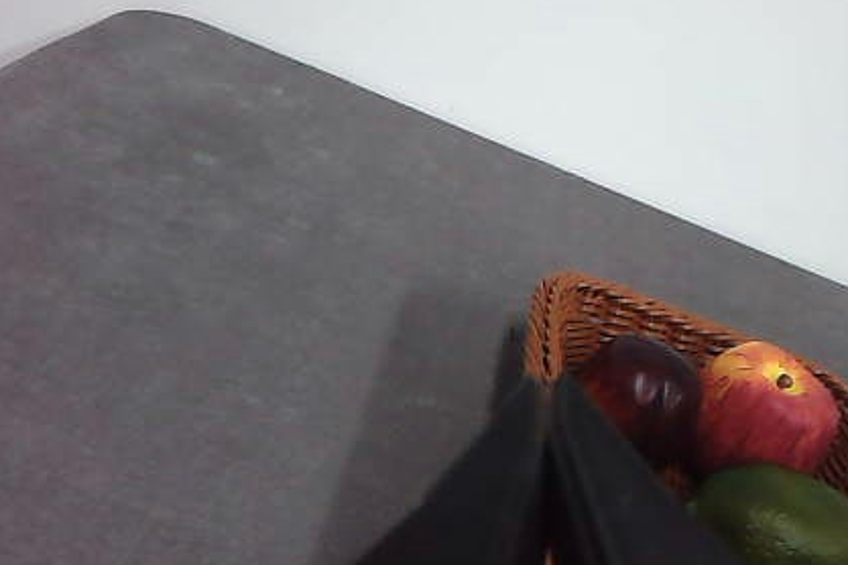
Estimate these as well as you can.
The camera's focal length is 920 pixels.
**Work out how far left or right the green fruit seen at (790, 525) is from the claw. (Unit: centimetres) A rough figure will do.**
right 10 centimetres

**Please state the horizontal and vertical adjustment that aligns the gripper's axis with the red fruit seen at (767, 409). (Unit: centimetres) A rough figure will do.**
right 10 centimetres; down 18 centimetres

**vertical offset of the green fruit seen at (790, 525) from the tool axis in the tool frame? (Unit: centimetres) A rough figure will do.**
down 20 centimetres

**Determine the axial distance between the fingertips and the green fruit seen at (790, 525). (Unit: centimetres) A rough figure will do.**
about 21 centimetres

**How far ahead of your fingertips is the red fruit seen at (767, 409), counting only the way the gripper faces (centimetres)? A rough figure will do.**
about 26 centimetres

